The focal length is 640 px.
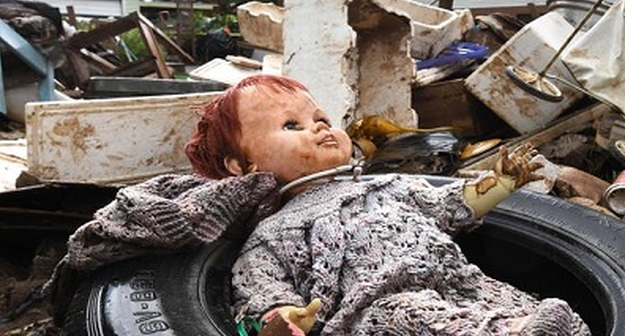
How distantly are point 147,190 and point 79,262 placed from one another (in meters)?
0.26

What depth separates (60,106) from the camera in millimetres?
2750

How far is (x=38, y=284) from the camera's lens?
2.55 meters

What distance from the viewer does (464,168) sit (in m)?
3.27

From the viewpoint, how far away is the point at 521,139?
384 centimetres

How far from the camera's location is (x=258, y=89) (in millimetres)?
1752

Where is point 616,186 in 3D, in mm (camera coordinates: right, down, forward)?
(1418, 86, 3056)

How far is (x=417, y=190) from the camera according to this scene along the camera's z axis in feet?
5.47

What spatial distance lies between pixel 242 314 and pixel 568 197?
2158 millimetres

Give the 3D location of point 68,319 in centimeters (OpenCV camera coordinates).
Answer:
(-53, 33, 139)

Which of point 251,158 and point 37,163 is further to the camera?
point 37,163

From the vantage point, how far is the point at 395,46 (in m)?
3.67

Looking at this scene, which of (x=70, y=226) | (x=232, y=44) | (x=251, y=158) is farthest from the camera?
(x=232, y=44)

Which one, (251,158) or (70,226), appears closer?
(251,158)

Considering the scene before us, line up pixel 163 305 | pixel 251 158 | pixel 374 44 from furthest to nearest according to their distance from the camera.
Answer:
1. pixel 374 44
2. pixel 251 158
3. pixel 163 305

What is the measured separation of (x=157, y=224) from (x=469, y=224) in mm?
788

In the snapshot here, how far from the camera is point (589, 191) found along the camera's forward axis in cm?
314

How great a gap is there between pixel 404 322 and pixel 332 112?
2.14m

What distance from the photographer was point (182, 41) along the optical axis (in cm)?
1408

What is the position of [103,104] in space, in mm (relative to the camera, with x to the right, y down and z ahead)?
(-932, -281, 2796)

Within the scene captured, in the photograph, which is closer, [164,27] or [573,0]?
[573,0]

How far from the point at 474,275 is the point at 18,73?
5410 mm

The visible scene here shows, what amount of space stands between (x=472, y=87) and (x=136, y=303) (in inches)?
116
